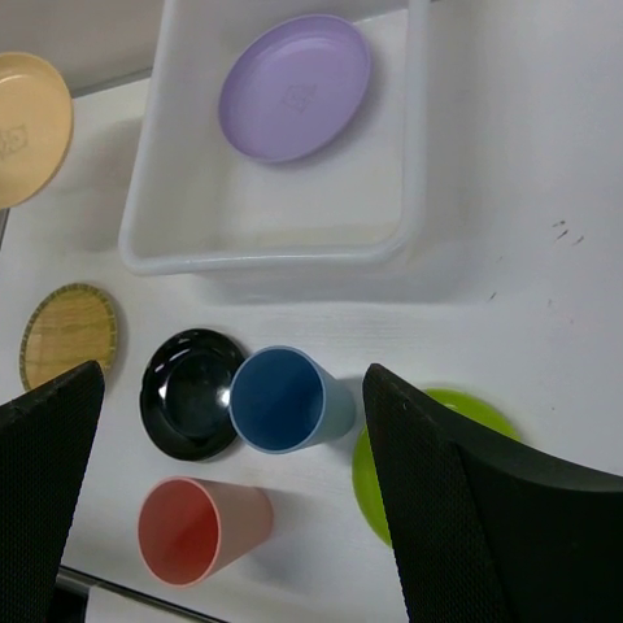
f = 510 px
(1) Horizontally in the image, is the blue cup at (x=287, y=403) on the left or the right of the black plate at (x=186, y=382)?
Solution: right
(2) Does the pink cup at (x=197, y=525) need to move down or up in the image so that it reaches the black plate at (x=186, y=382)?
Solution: up
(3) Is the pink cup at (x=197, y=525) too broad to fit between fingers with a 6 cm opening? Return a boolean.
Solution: true
